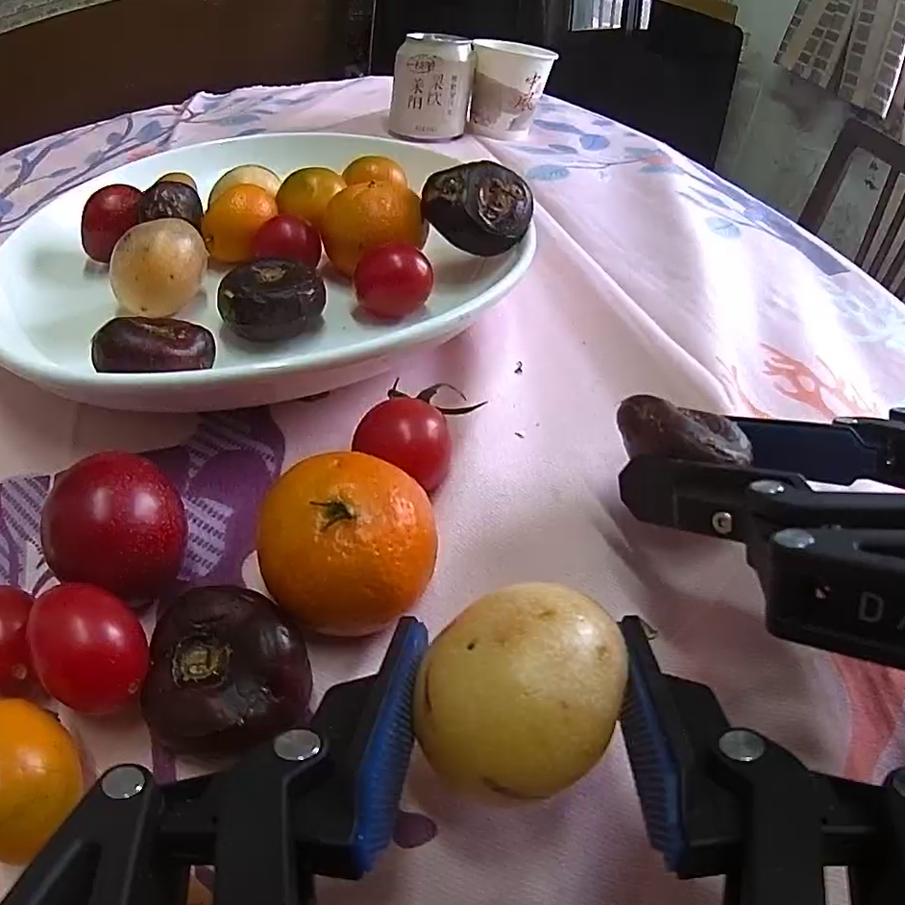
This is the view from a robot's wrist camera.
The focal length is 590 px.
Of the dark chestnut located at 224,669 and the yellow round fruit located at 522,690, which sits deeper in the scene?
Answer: the dark chestnut
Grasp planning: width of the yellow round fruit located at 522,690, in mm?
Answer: ~35 mm
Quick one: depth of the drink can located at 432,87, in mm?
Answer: ~385 mm
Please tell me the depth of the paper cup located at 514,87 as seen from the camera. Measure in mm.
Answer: ~405 mm
